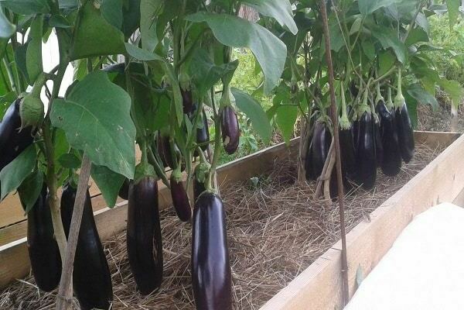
**Question:** How far off is the green leaf near <99, 122> from the eggplant near <87, 256> in m? Use a full sentence.
**Answer:** The 3D distance between the eggplant near <87, 256> and the green leaf near <99, 122> comes to 0.345 m.

**Question:** What distance is the eggplant near <87, 256> from the camera at in m? Use a full sentence.
**Answer:** Measured from the camera, the eggplant near <87, 256> is 1.168 m away.

**Question:** How far apart are pixel <228, 132> and pixel <64, 40> in real space, point to point in m? Tell me briefly.
**Answer:** Going straight from pixel <228, 132> to pixel <64, 40> covers 0.365 m.

**Question:** Compute the depth of the green leaf near <99, 122> in camera coordinates. Give it in m. Use a full sentence.
**Answer:** The camera sees the green leaf near <99, 122> at a depth of 0.922 m.

**Question:** Let me know the depth of pixel <64, 40>. Give it in m. Tell me briefly.
**Answer:** The picture puts pixel <64, 40> at a depth of 1.011 m.

